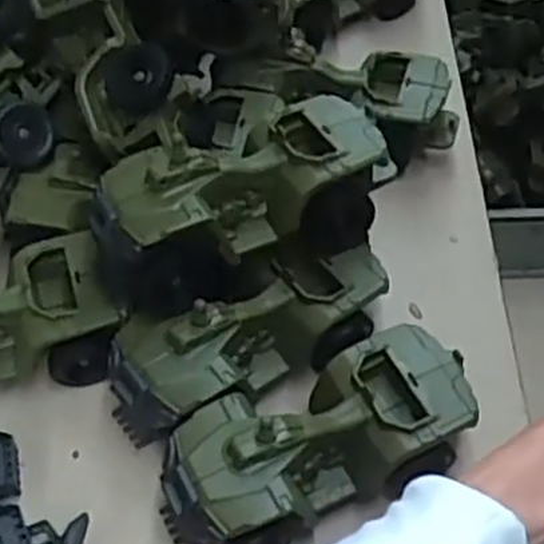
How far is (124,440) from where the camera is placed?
0.56 metres

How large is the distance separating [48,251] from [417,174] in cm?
30.0

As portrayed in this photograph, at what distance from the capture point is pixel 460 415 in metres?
0.51

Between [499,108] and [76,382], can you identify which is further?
[499,108]

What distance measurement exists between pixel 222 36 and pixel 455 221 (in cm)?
22.3

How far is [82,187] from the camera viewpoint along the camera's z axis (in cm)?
60.6

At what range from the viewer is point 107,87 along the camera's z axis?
0.59 meters

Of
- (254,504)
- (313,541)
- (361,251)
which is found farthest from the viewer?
(361,251)

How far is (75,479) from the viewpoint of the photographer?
556 millimetres

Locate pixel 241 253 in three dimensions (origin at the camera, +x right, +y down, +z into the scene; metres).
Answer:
(-0.019, -0.011, 0.552)

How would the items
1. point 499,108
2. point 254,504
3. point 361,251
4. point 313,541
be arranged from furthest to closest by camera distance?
point 499,108
point 361,251
point 313,541
point 254,504

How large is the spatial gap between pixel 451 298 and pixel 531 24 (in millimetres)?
923

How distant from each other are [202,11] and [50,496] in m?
0.35

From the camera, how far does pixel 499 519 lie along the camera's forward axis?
325mm

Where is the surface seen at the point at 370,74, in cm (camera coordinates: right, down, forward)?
(7.7, -15.3, 69.8)

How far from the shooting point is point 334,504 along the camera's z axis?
20.79 inches

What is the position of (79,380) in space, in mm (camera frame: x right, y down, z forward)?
(-126, 71, 587)

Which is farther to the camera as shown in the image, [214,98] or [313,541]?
[214,98]

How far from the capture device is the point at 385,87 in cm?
70.5

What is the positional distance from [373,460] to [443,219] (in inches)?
9.44

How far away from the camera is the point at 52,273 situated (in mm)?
584

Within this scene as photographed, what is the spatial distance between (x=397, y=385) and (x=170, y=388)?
0.14m

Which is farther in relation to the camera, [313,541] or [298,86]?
[298,86]
